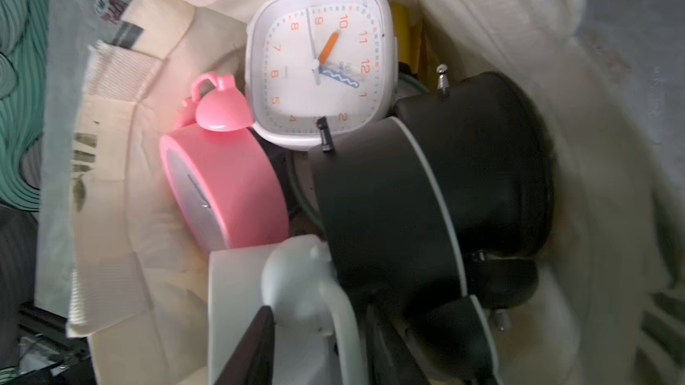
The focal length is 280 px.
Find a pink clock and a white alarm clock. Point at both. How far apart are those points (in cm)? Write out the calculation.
Pink clock: pixel (225, 186), depth: about 15.7 cm
White alarm clock: pixel (320, 50), depth: about 16.5 cm
Offset across the image: about 9.3 cm
Depth offset = 16.5 - 15.7 = 0.8 cm
Total distance = sqrt(offset across the image^2 + depth offset^2) = sqrt(9.3^2 + 0.8^2) = 9.3 cm
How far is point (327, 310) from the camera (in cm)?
8.6
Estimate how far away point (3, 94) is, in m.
0.595
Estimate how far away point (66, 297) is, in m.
0.575
